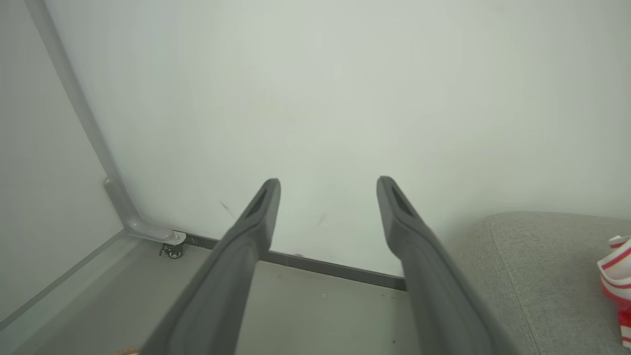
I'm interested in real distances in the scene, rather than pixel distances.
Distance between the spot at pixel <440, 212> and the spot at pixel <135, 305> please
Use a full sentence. The segment joining the spot at pixel <440, 212> and the spot at pixel <135, 305> has a length of 76.2 centimetres.
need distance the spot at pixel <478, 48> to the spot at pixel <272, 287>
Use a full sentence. The straight-line distance between the spot at pixel <478, 48> and the spot at pixel <272, 287> is 66.4 centimetres.
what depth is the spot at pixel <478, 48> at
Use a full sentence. Along the camera's viewing axis, the spot at pixel <478, 48> is 32.8 centimetres out.
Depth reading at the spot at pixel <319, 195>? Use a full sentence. The picture puts the spot at pixel <319, 195> at a depth of 54.1 centimetres.
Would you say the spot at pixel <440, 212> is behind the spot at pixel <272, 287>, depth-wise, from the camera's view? no
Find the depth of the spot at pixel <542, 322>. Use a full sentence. From where the picture was taken, the spot at pixel <542, 322> is about 22.6 centimetres away.
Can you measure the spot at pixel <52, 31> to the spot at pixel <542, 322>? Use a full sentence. A string stretched from the spot at pixel <52, 31> to the spot at pixel <542, 322> would measure 96.1 centimetres.
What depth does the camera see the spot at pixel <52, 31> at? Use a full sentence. The range from the camera to the spot at pixel <52, 31> is 49.8 centimetres.
